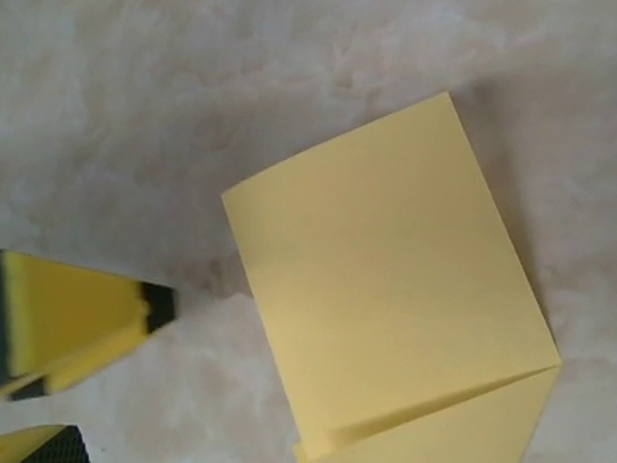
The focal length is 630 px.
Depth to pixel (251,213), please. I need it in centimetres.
Roughly 24.7cm.

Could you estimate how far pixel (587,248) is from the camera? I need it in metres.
Roughly 0.205m.

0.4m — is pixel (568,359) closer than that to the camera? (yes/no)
Yes.

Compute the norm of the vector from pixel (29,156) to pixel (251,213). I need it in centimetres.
Roughly 33.3cm.

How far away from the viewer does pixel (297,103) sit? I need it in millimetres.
Roughly 322mm.

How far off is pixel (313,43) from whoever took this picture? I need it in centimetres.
Roughly 32.5cm.

